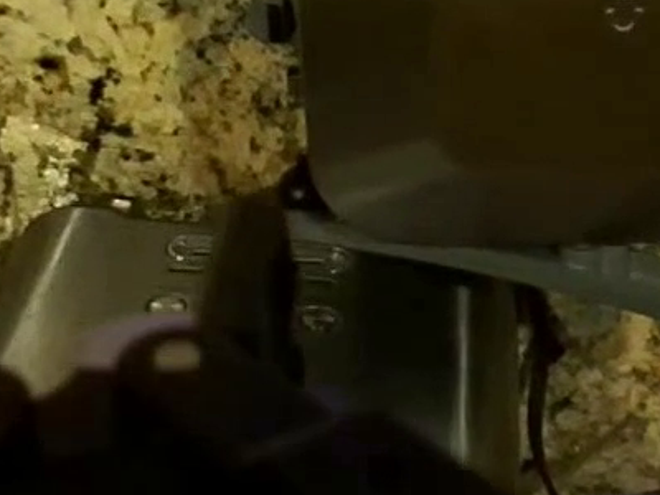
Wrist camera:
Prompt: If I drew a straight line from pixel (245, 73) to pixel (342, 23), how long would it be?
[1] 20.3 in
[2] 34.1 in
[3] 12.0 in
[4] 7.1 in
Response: 4

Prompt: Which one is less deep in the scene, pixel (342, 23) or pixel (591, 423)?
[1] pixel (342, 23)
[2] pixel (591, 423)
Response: 1

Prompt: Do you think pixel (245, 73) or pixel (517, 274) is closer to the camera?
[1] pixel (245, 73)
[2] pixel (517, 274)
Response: 2

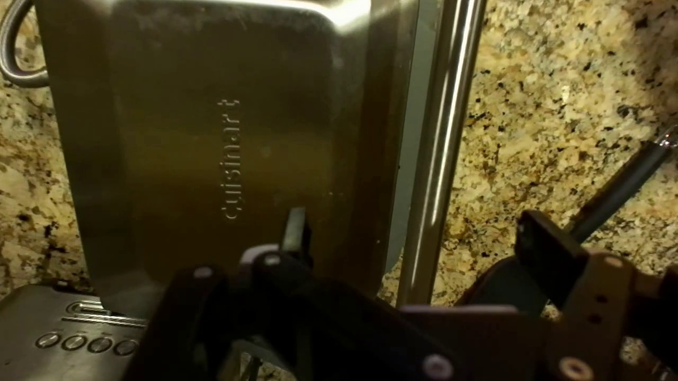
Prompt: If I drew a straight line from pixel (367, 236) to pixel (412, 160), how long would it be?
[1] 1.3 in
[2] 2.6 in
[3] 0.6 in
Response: 2

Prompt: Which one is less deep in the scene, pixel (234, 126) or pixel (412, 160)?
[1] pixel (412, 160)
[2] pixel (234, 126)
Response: 2

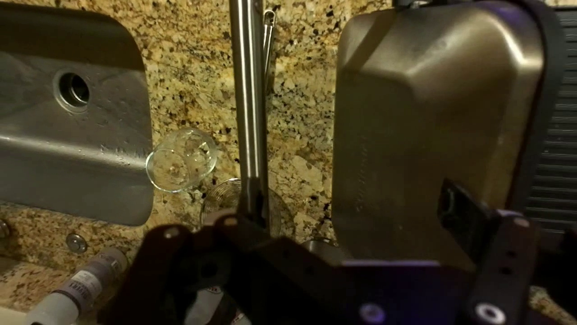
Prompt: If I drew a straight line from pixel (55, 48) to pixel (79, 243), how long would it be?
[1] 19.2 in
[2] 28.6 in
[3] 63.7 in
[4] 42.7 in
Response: 1

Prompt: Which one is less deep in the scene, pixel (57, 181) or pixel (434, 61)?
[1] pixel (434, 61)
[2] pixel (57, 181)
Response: 1

